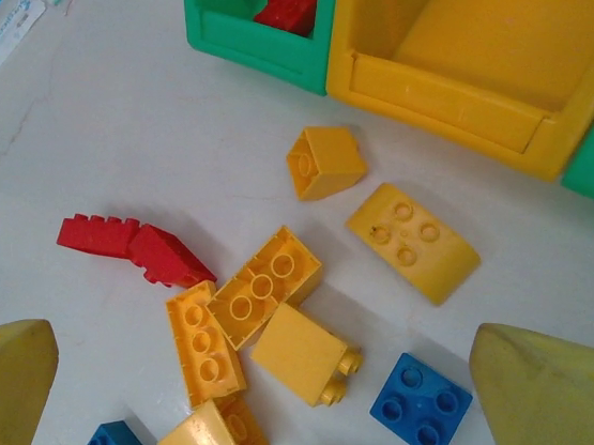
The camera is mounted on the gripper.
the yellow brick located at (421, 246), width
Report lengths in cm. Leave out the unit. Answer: 3
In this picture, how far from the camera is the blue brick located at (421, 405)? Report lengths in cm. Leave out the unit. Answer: 18
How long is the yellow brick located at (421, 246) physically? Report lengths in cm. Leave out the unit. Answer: 6
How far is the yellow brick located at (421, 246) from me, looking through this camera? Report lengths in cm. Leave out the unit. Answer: 20
